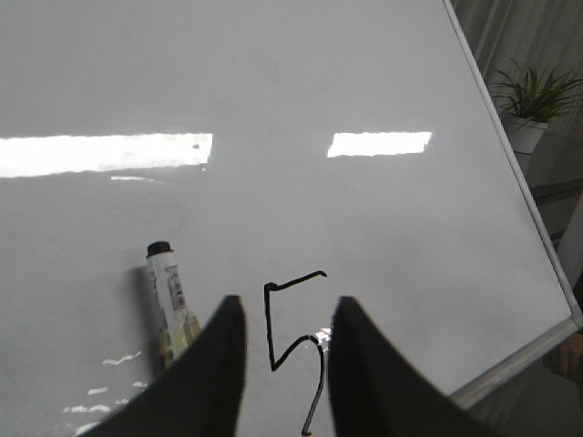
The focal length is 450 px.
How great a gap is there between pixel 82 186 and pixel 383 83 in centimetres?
34.6

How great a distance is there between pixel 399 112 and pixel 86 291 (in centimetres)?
37.3

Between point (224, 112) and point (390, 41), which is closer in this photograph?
point (224, 112)

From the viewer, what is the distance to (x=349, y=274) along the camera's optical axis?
1.256 feet

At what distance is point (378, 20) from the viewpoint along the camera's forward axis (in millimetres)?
540

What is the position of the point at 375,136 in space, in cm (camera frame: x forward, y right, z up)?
(46.6, 8.7, 6.7)

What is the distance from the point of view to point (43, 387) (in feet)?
0.754

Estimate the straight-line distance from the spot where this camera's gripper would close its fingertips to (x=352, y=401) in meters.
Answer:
0.031

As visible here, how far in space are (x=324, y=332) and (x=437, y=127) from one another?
1.021 ft

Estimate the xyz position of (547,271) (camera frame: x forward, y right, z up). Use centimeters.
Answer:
(59.9, 33.8, -9.4)

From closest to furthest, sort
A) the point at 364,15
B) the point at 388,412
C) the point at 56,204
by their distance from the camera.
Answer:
1. the point at 388,412
2. the point at 56,204
3. the point at 364,15

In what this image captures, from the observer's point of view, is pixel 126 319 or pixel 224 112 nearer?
pixel 126 319

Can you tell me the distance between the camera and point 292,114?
403 mm

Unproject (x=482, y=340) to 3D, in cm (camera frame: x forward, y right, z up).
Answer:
(46.5, 19.5, -14.4)

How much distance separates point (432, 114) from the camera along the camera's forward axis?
1.788ft

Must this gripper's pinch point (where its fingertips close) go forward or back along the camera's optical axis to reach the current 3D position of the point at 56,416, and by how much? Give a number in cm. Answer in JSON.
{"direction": "forward", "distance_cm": 11.3}

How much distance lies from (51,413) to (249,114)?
0.804 ft

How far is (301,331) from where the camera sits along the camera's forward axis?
334 millimetres

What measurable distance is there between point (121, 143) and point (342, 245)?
0.196m

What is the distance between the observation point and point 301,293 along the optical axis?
346 mm

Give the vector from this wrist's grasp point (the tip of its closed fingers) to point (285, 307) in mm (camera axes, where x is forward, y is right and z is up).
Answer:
(217, -4, -46)

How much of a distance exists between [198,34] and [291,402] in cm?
28.9

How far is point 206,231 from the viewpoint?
314 millimetres

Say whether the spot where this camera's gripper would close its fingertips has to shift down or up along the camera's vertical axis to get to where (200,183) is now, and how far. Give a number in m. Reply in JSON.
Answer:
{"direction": "up", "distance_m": 0.045}

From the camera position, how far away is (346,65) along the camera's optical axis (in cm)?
47.1

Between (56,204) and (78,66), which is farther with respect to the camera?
(78,66)

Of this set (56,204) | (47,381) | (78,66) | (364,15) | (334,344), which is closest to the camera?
(334,344)
